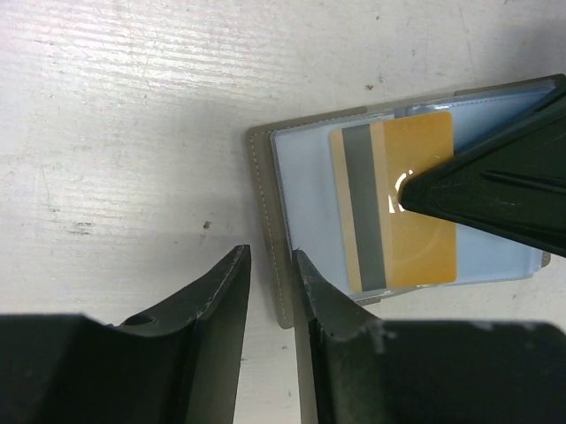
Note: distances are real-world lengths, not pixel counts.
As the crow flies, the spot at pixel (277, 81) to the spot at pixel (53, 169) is 9.8 centimeters.
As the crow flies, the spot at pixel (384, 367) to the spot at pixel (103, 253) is 15.1 centimeters.
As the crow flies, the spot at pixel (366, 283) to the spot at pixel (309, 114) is 8.8 centimeters.
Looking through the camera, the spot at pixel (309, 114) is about 15.5 centimeters away.
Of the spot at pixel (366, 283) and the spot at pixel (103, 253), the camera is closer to the spot at pixel (103, 253).
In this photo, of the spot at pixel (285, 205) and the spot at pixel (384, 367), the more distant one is the spot at pixel (285, 205).
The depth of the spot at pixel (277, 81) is 14.8 centimeters.
